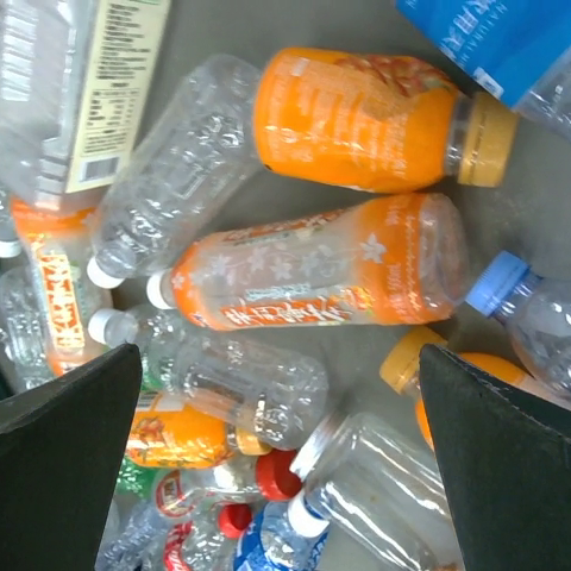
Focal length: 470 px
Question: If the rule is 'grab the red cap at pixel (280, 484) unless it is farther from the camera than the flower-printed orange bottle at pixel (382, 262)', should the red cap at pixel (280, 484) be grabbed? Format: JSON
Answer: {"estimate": "no"}

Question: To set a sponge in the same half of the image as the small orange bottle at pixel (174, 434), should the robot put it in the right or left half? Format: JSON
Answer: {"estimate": "left"}

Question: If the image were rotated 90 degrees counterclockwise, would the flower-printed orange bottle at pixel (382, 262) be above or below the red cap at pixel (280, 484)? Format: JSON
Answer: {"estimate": "above"}

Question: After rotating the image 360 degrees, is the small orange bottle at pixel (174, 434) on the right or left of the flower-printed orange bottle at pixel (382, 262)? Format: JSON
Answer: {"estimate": "left"}

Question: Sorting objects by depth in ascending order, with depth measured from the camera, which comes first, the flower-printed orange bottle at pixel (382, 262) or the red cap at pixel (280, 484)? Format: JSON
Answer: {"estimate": "the flower-printed orange bottle"}

